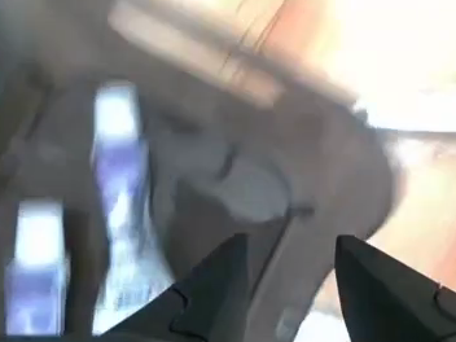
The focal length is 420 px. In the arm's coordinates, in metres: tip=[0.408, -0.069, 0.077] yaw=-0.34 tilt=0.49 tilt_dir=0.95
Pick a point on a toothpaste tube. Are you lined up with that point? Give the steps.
Toothpaste tube: at (38, 270)
Spot straight below the gripper: (254, 249)
Gap right in the image ~ -0.086 m
Gap up in the image ~ -0.007 m
Image right, in the arm's axes = (cos(yaw), sin(yaw)) = (cos(-0.34), sin(-0.34)) = (0.943, -0.333)
Image up, in the arm's axes = (-sin(yaw), cos(yaw)) = (0.333, 0.943)
Move = gap right * image right + gap up * image up = -0.086 * (0.943, -0.333) + (-0.007) * (0.333, 0.943) = (-0.083, 0.022) m
Goal = tip + move = (0.408, -0.069) + (-0.083, 0.022) = (0.325, -0.047) m
Distance to move = sqrt((-0.083)**2 + 0.022**2) = 0.086 m
Lined up (within 0.02 m)? 0.086 >= 0.02, so no
